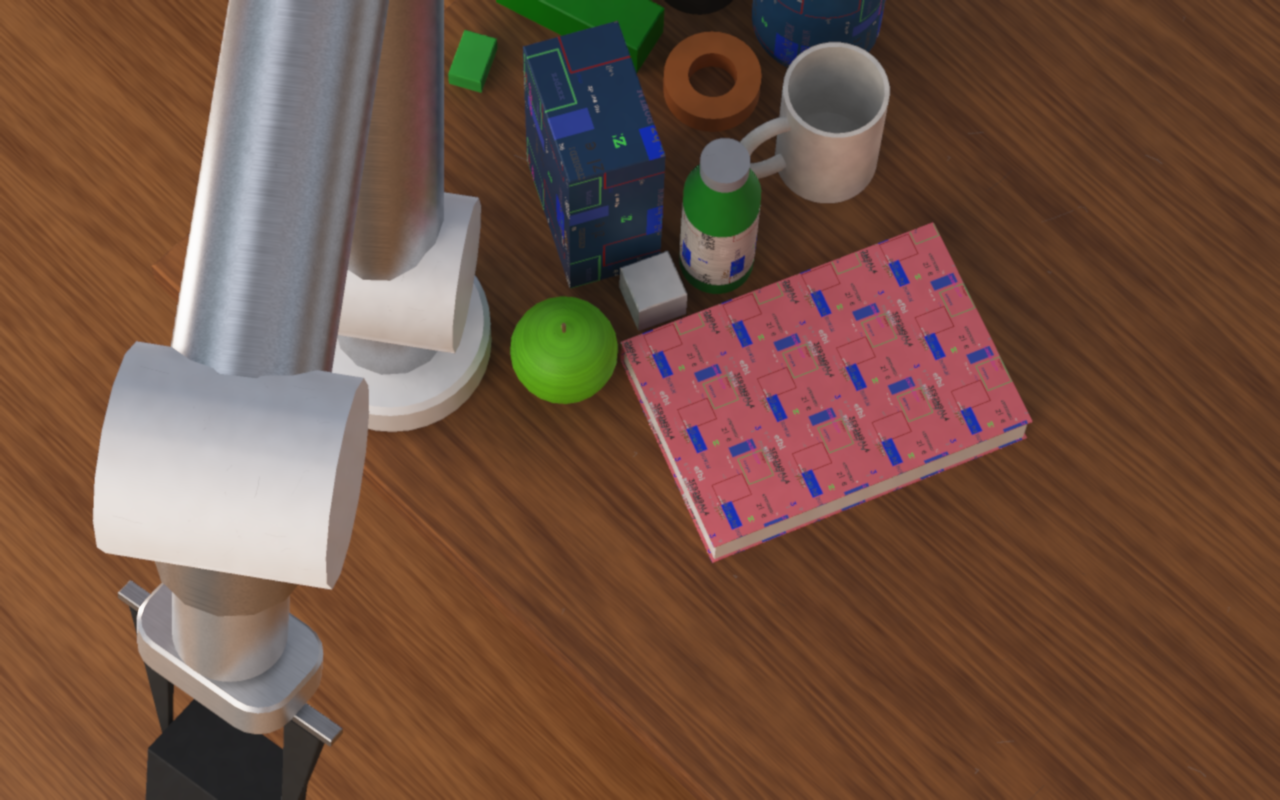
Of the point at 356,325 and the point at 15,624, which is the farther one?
the point at 15,624

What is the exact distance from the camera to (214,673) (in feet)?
5.175

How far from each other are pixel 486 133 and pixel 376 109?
355 mm

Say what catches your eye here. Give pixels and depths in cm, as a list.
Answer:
- mug [827, 123]: 219.5 cm

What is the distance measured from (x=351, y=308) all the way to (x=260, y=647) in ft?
1.487

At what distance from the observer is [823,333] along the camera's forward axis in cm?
211.3

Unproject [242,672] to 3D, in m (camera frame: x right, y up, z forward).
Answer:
(-0.186, -0.127, 1.577)

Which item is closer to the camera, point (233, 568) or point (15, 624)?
point (233, 568)

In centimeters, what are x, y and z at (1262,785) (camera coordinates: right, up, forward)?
(37.6, -23.3, 204.0)

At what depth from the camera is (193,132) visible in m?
3.229

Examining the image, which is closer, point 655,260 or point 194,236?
point 194,236

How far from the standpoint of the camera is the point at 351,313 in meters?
1.989

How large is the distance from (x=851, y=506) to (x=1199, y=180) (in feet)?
1.062

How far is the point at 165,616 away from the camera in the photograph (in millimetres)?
1602

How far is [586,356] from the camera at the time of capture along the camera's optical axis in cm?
207.5

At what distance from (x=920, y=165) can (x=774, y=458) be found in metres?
0.238

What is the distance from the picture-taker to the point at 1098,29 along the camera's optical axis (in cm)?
222.8

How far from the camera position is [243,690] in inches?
62.38
